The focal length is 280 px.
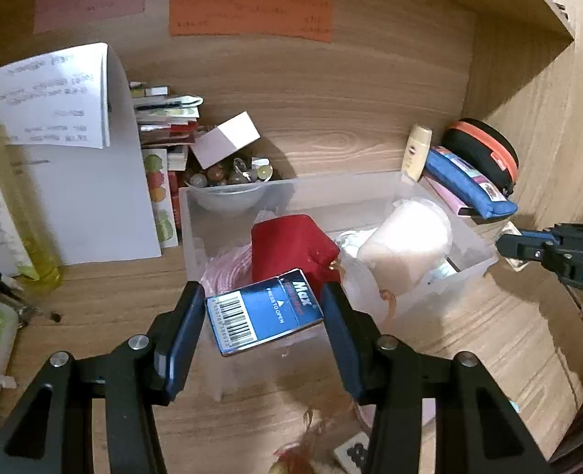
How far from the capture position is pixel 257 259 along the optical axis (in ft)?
0.578

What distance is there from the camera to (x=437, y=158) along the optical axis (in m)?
0.418

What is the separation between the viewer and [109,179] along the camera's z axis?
0.673 ft

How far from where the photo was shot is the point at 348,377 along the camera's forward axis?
0.077 metres

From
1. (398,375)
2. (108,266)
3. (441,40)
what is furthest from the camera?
(441,40)

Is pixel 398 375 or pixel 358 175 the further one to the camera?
pixel 358 175

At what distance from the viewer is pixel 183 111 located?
226 mm

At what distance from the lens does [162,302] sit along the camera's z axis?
230 millimetres

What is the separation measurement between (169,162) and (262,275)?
0.154 m

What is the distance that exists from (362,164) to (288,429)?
40.6 cm

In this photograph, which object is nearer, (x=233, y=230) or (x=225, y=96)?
(x=233, y=230)

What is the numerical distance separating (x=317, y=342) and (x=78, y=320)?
208 millimetres

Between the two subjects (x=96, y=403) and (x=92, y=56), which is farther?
(x=96, y=403)

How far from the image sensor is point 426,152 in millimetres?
414

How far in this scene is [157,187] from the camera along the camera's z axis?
246mm

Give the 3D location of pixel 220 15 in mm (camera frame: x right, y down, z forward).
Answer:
(-77, -256, 246)

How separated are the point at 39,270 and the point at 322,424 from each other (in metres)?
0.282

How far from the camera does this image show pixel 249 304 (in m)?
0.115

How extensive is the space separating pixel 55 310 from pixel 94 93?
0.668ft

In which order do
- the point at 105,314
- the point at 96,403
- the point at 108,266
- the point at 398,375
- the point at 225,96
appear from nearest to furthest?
the point at 398,375 → the point at 96,403 → the point at 105,314 → the point at 108,266 → the point at 225,96

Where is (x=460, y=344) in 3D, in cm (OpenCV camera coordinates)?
(16.4, 10.5, 22.3)

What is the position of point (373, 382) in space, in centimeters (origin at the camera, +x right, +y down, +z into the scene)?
(2.3, 3.9, 6.7)

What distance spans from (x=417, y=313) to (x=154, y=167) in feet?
0.887
